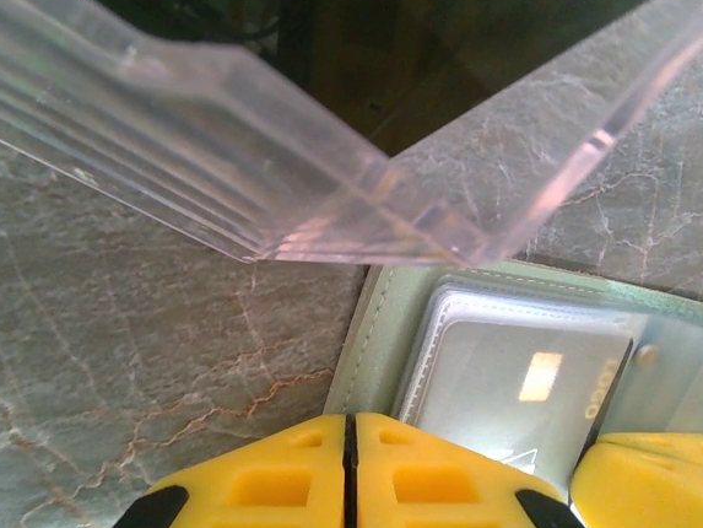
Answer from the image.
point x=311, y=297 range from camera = 84 mm
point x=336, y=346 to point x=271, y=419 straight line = 18 mm
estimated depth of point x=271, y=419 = 90 mm
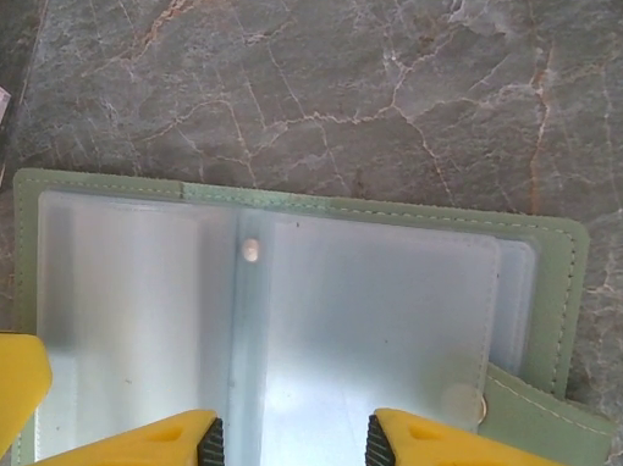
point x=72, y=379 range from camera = 139 mm
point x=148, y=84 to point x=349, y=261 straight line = 77 mm
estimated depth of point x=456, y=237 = 114 mm
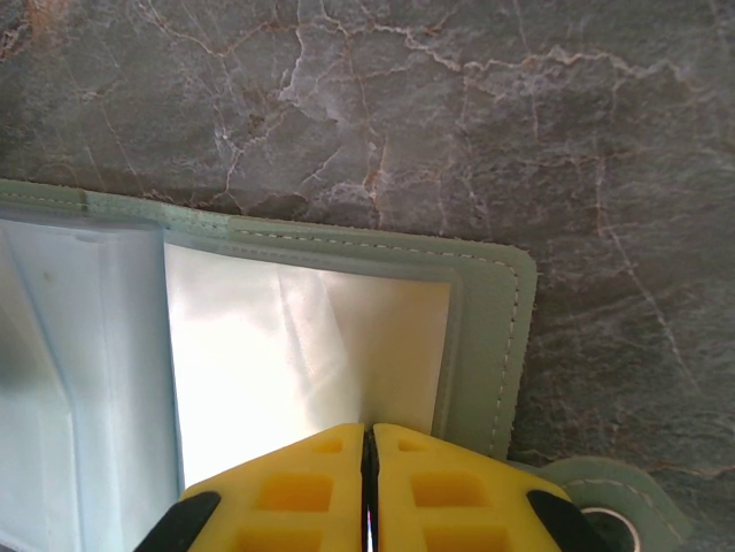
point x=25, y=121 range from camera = 108 mm
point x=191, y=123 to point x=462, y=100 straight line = 56 mm
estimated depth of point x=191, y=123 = 94 mm
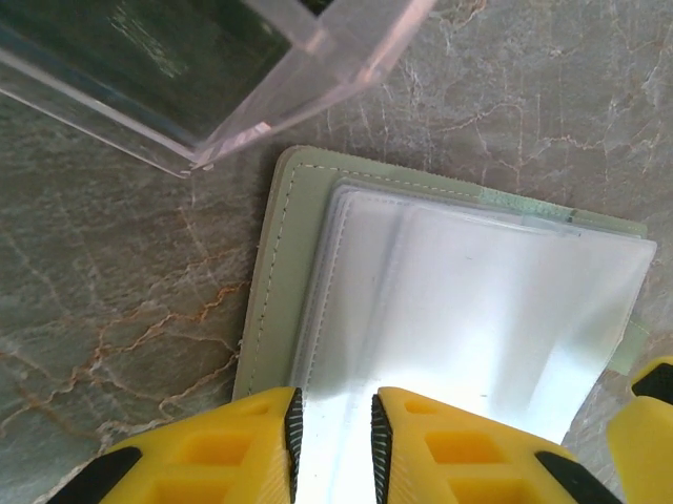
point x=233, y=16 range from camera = 71 mm
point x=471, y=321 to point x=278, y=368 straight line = 57 mm
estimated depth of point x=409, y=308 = 104 mm
